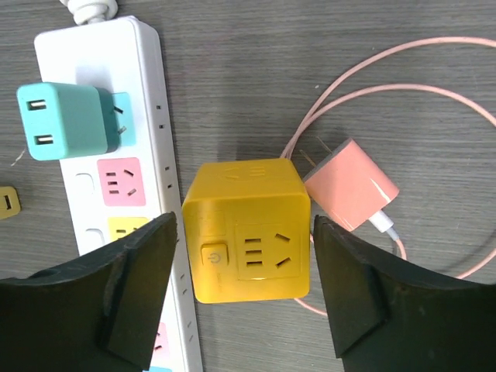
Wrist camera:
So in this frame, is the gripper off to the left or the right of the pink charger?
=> left
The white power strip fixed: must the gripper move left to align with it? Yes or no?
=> yes
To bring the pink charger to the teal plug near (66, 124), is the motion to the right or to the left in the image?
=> left
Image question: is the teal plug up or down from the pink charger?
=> up
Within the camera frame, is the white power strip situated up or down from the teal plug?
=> up
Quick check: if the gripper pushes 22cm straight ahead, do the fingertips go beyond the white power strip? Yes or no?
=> yes
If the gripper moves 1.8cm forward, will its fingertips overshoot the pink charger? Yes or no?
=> no
